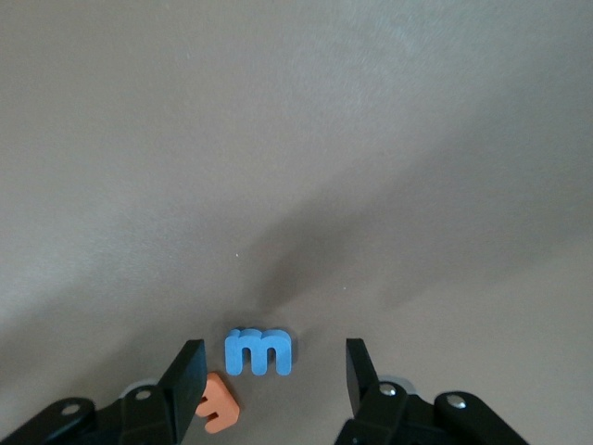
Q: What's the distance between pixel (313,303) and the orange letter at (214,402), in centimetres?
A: 8.0
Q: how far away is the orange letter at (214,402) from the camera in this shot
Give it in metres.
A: 0.203
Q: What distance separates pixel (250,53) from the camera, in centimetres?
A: 17.5
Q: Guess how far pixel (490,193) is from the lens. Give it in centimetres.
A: 18.8
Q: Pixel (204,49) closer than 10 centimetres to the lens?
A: No
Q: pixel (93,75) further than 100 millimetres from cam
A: Yes
